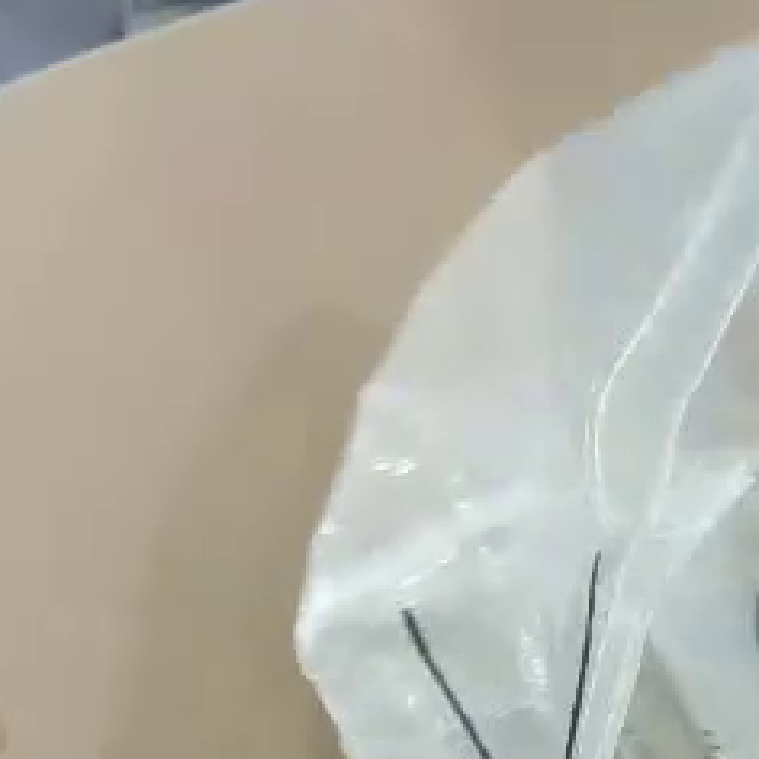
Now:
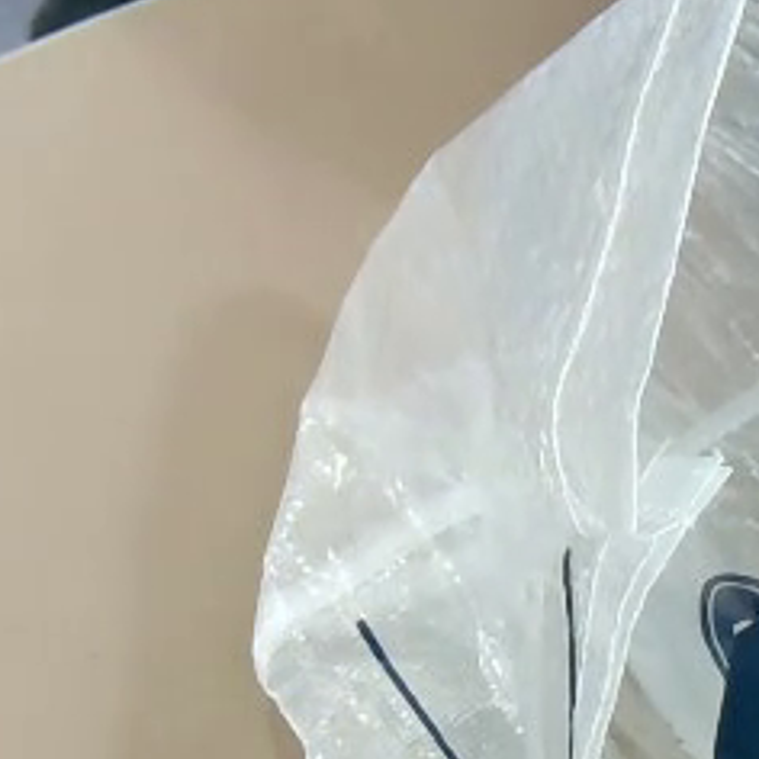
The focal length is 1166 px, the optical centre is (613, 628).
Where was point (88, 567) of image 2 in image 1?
[120, 570]
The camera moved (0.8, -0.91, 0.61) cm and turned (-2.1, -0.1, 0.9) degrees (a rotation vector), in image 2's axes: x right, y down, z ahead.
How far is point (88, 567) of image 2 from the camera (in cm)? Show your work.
Match in image 1: (120, 570)
Lens distortion: too large to triangulate
Depth ≈ 32.4 cm
